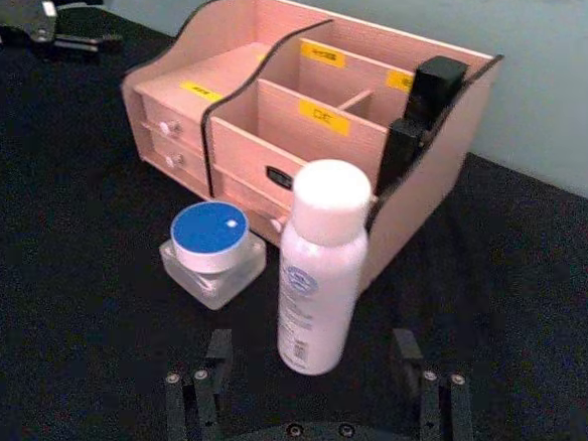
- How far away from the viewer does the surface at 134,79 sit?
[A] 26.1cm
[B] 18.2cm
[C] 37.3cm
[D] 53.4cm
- [C]
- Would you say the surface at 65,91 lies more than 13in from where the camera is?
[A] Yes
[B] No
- [A]
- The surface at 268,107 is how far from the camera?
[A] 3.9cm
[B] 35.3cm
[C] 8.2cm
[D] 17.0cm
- [B]
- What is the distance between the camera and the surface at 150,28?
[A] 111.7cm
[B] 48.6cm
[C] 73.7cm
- [C]
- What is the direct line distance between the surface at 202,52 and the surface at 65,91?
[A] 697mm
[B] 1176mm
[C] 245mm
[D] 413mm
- [C]
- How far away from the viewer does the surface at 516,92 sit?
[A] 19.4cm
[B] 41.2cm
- [B]
